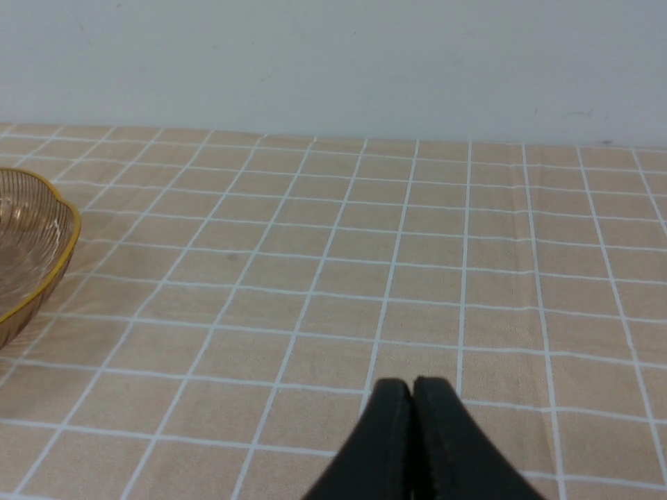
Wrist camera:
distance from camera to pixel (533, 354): 392 mm.
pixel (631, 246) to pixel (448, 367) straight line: 210 mm.
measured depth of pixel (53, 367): 405 mm.
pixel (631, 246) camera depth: 489 mm.
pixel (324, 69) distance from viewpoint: 638 mm.
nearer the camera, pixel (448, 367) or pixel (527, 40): Pixel (448, 367).
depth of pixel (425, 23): 595 mm.
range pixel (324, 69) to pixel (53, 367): 380 mm.
